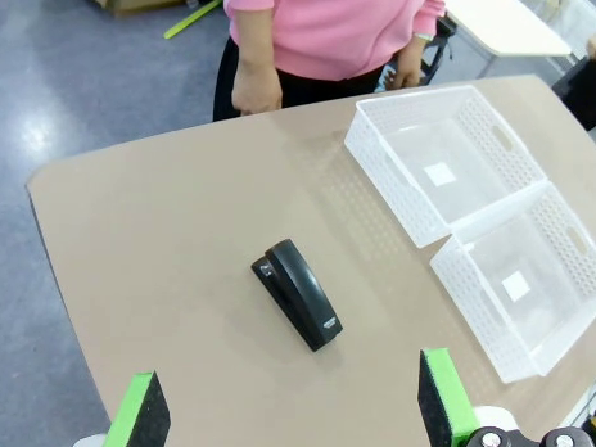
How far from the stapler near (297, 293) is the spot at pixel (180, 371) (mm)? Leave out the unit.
140

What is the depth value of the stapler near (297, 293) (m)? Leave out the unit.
0.465

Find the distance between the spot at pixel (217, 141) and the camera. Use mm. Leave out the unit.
601

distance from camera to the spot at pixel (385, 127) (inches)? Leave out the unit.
27.6

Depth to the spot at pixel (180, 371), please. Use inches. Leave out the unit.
16.9

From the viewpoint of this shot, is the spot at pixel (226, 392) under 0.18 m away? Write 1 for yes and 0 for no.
0

